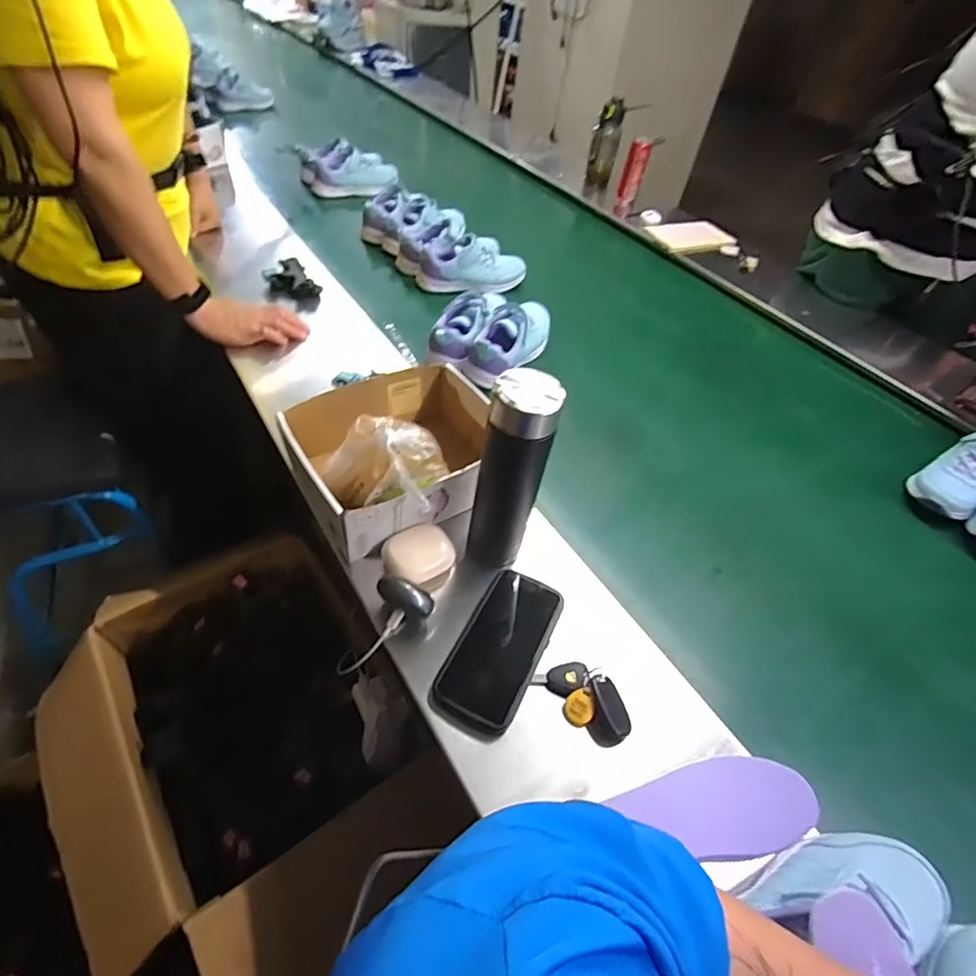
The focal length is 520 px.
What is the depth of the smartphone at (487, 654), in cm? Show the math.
Opposite edges: (533, 579), (460, 725)
Actual size across the line of sight ≈ 16.3 cm
Size in pixels = √((533 − 460)² + (725 − 579)²) = 163 px
Depth = focal length × actual size / size in pixels = 520 × 16.3 / 163 = 52.0 cm
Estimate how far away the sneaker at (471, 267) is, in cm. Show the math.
Opposite edges: (418, 264), (525, 263)
Actual size across the line of sight ≈ 21.1 cm
Size in pixels = √((525 − 418)² + (264 − 263)²) = 107 px
Depth = focal length × actual size / size in pixels = 520 × 21.1 / 107 = 102.5 cm
